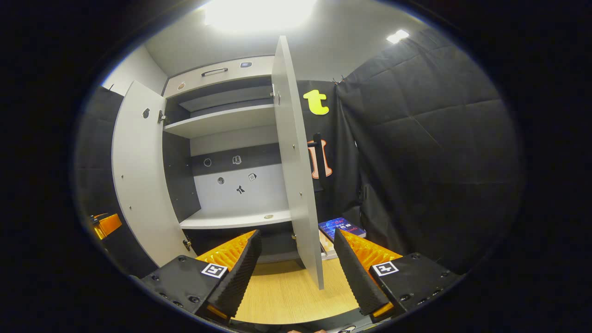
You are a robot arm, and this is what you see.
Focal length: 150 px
(1) How far is the back panel @ x=240, y=180 from me, looking through this camera in centimetres? No need to be exact.
Solution: 69 cm.
(2) How far is the spot at x=273, y=191 from me, looking through this camera in centimetres? No need to be exact.
Solution: 74 cm.
(3) How far is the spot at x=243, y=79 from me, looking through this camera in centimetres? No need to be exact.
Solution: 43 cm.
(4) How far is the spot at x=356, y=171 from me, looking through this camera in centimetres? No need to be exact.
Solution: 112 cm.
(5) How far is the spot at x=372, y=234 from me, looking through this camera in centimetres? No need to be exact.
Solution: 98 cm.
(6) How far is the spot at x=378, y=200 from me, looking through this camera in centimetres? No need to be exact.
Solution: 100 cm.
